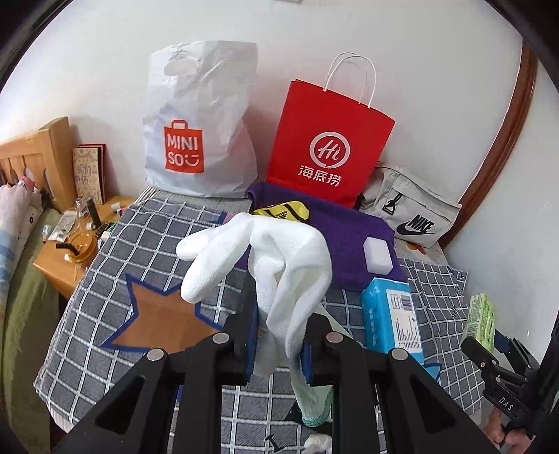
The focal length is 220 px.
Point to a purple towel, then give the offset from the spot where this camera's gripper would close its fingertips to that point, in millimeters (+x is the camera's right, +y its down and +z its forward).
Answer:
[349,230], offset (175, -63, 358)

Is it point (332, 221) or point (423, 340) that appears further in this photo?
point (332, 221)

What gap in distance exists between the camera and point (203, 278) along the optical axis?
3.43 inches

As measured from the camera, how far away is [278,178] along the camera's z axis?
475mm

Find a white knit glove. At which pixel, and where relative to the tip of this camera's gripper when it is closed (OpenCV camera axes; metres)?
[280,265], offset (0.002, -0.025, -0.045)

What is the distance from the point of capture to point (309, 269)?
0.270 feet

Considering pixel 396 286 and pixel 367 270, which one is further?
pixel 367 270

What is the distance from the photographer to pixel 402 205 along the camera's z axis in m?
0.475

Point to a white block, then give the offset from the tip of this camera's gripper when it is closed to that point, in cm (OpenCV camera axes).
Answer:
(378, 257), offset (21.3, -0.4, 28.0)

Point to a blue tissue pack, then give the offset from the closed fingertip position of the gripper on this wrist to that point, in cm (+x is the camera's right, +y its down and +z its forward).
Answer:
[391, 318], offset (18.2, 8.4, 15.7)

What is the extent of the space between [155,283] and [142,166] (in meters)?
0.471

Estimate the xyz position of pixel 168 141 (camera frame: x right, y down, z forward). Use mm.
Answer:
(-197, -184, 327)

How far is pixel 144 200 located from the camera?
392mm

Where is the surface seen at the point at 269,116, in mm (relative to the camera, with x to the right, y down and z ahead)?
(-15, -305, 457)

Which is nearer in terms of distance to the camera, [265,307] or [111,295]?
[265,307]

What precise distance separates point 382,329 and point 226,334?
284 mm

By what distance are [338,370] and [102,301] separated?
0.333 m

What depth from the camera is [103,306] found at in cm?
23.0

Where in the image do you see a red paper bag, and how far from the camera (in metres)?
[328, 139], 0.388 metres

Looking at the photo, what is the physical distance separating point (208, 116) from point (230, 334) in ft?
1.079

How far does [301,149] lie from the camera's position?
16.30 inches

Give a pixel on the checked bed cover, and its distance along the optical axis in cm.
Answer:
(150, 230), 34.7 cm

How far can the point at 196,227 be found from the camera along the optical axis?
15.18 inches
